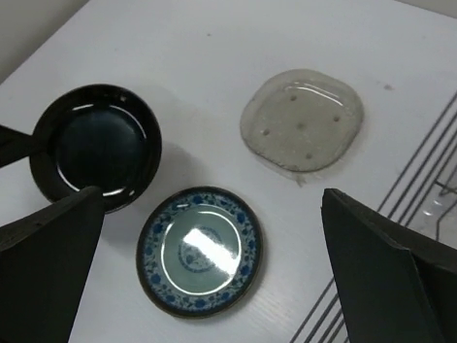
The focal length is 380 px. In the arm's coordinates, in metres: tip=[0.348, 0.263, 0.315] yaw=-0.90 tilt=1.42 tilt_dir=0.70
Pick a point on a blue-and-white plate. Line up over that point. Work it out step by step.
Blue-and-white plate: pixel (201, 239)
Where the gripper would land: (288, 308)
Offset right in the picture ≈ -0.096 m
Offset up in the picture ≈ 0.079 m
Picture right, in the arm's axes = (cos(yaw), sin(yaw)) = (cos(-0.90), sin(-0.90)) = (0.622, -0.783)
Picture up, in the arm's axes = (-sin(yaw), cos(yaw)) = (0.783, 0.622)
Move = offset right × picture right + offset up × picture up = -0.096 × (0.622, -0.783) + 0.079 × (0.783, 0.622) = (0.002, 0.124) m
Target = tip + move = (0.348, 0.263) + (0.002, 0.124) = (0.350, 0.387) m
Length of the move = √(0.002² + 0.124²) = 0.124 m
Lined up already (within 0.02 m)? 0.124 ≥ 0.02, so no
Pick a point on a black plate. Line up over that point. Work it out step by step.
Black plate: pixel (99, 132)
Where the gripper would land: (288, 308)
Offset right in the picture ≈ -0.189 m
Offset up in the picture ≈ 0.177 m
Picture right, in the arm's axes = (cos(yaw), sin(yaw)) = (cos(-0.90), sin(-0.90)) = (0.622, -0.783)
Picture up, in the arm's axes = (-sin(yaw), cos(yaw)) = (0.783, 0.622)
Move = offset right × picture right + offset up × picture up = -0.189 × (0.622, -0.783) + 0.177 × (0.783, 0.622) = (0.021, 0.258) m
Target = tip + move = (0.348, 0.263) + (0.021, 0.258) = (0.369, 0.521) m
Length of the move = √(0.021² + 0.258²) = 0.259 m
Lined up already (within 0.02 m)? 0.259 ≥ 0.02, so no
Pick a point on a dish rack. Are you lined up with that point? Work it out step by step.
Dish rack: pixel (455, 181)
Where the gripper would land: (288, 308)
Offset right in the picture ≈ 0.193 m
Offset up in the picture ≈ 0.121 m
Picture right, in the arm's axes = (cos(yaw), sin(yaw)) = (cos(-0.90), sin(-0.90)) = (0.622, -0.783)
Picture up, in the arm's axes = (-sin(yaw), cos(yaw)) = (0.783, 0.622)
Move = offset right × picture right + offset up × picture up = 0.193 × (0.622, -0.783) + 0.121 × (0.783, 0.622) = (0.215, -0.076) m
Target = tip + move = (0.348, 0.263) + (0.215, -0.076) = (0.563, 0.187) m
Length of the move = √(0.215² + (-0.076)²) = 0.228 m
Lined up (within 0.02 m)? 0.228 ≥ 0.02, so no
